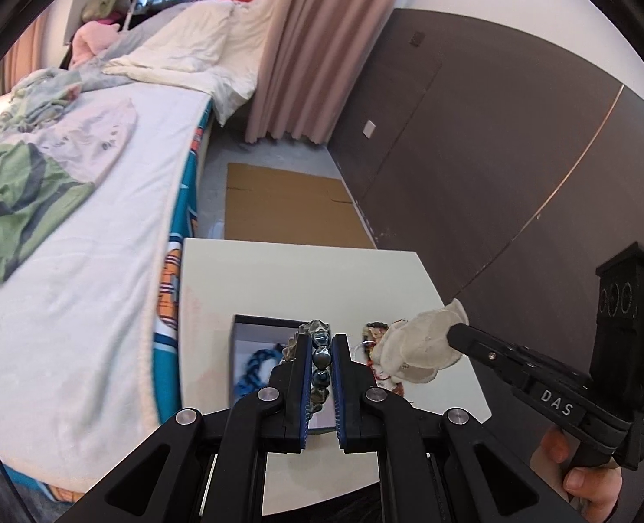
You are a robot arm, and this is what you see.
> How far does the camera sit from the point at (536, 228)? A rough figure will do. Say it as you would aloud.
fifty-seven centimetres
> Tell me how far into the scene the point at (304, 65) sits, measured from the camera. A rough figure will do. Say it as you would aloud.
one hundred twenty-three centimetres
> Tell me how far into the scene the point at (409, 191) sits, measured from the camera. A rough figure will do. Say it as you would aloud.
one hundred eight centimetres
